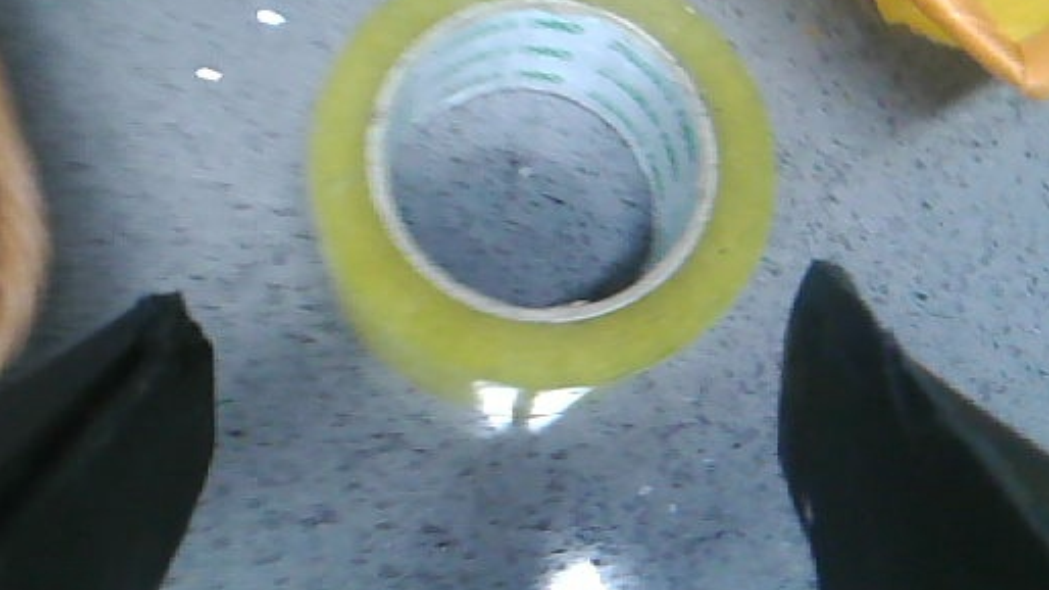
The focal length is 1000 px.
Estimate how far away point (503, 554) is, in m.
0.242
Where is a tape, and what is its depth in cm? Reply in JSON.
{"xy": [570, 25], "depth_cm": 24.8}
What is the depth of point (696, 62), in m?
0.240
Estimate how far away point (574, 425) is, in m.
0.254
